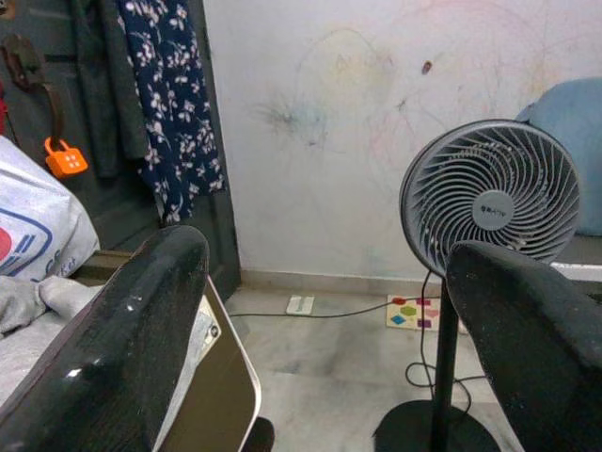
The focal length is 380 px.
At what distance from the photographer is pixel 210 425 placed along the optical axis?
0.371 m

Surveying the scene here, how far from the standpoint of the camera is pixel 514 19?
113.1 cm

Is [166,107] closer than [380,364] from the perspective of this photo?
Yes

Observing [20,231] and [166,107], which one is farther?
[166,107]

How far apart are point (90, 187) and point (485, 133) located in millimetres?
800

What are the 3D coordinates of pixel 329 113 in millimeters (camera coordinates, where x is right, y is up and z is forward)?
(91, 388, 1335)

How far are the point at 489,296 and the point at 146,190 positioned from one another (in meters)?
1.070

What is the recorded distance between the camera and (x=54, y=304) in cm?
29.5

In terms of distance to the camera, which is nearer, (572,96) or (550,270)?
(550,270)

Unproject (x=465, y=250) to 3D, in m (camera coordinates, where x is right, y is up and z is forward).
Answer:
(0.041, -0.006, 0.097)

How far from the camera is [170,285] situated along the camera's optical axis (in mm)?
74

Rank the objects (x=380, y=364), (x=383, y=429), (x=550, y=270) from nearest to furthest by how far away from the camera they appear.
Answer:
(x=550, y=270)
(x=383, y=429)
(x=380, y=364)

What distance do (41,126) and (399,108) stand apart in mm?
1009

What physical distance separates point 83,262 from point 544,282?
0.470 metres

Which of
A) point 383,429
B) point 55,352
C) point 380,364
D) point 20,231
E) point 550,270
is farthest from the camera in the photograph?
point 380,364

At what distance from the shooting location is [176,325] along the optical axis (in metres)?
0.079

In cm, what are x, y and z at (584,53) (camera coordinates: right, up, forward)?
(82.5, 50.4, 112.2)

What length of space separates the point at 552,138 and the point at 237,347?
535 millimetres

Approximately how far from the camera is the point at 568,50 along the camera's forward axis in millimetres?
1129

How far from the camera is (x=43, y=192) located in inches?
15.63

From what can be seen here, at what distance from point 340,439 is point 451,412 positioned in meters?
0.301

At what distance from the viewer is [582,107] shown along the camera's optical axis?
1087 mm

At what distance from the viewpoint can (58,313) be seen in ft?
0.952
